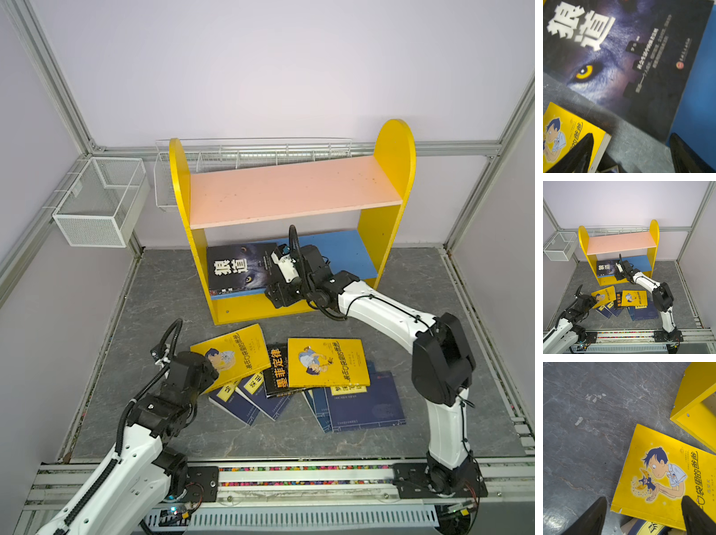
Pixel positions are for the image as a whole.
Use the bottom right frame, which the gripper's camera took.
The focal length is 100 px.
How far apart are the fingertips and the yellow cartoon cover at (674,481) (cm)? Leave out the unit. 10.6
